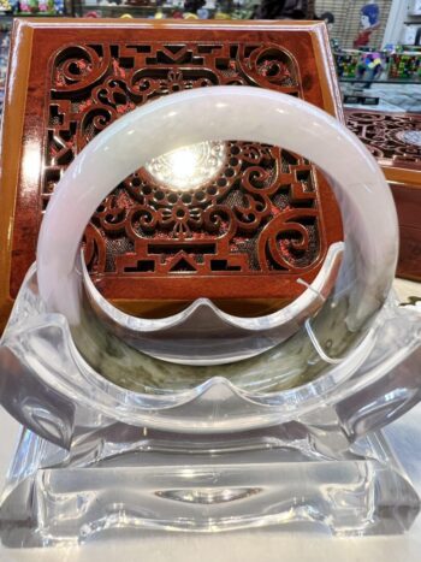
Compute the depth of the ornate openwork carving seen at (208, 213) in camera coordinates.
(A) 39cm
(B) 14cm
(C) 23cm
(C)

Compute the depth of the white jade bangle in camera coordinates.
(A) 16cm
(B) 43cm
(C) 71cm
(D) 26cm
(A)

Compute the depth of pixel (225, 454) in camera coordinates.
(A) 83cm
(B) 8cm
(C) 39cm
(D) 18cm
(D)

Compute the depth of pixel (105, 250) in camera coordinates.
(A) 13cm
(B) 23cm
(B)

Compute the depth of pixel (201, 360) in camera coordinates.
(A) 20cm
(B) 11cm
(A)

Compute the depth of pixel (188, 377) in camera coordinates.
(A) 33cm
(B) 57cm
(C) 20cm
(C)

